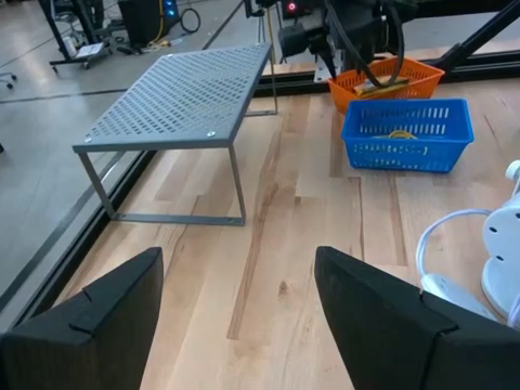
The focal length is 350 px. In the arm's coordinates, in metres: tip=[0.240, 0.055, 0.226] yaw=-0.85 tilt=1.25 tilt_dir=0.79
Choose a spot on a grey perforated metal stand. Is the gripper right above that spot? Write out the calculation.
Grey perforated metal stand: at (179, 112)
Spot straight below the gripper: below the picture
Gap right in the picture ≈ -0.077 m
Gap up in the picture ≈ 0.361 m
Picture right, in the arm's axes = (cos(yaw), sin(yaw)) = (cos(-0.85), sin(-0.85)) = (0.660, -0.751)
Picture up, in the arm's axes = (-sin(yaw), cos(yaw)) = (0.751, 0.660)
Move = gap right × picture right + gap up × picture up = -0.077 × (0.660, -0.751) + 0.361 × (0.751, 0.660) = (0.220, 0.296) m
Target = tip + move = (0.240, 0.055) + (0.220, 0.296) = (0.460, 0.351) m
Length of the move = √(0.220² + 0.296²) = 0.369 m
Lined up (within 0.02 m)? 0.369 ≥ 0.02, so no
